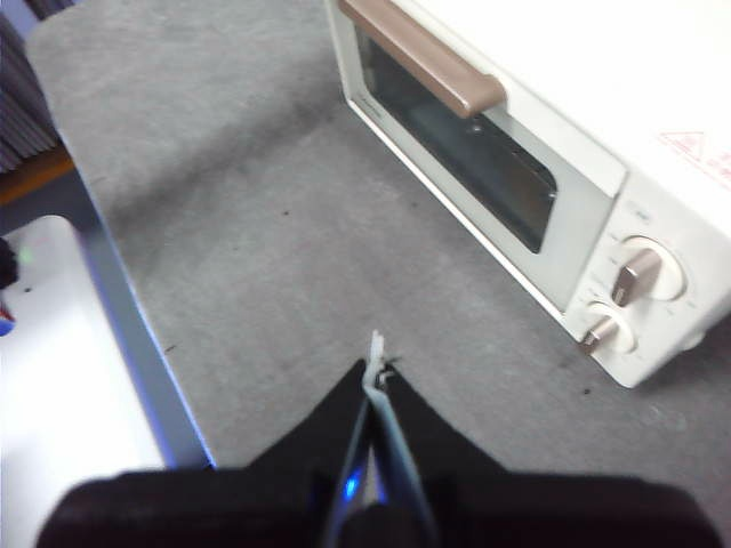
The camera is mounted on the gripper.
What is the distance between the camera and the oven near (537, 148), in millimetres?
278 millimetres
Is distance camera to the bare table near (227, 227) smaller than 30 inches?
Yes
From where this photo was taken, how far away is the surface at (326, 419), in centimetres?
9.6 centimetres
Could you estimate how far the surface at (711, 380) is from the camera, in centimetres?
37.4 centimetres
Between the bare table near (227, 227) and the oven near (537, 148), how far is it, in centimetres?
31.1 centimetres
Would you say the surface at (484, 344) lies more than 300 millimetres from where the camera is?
Yes
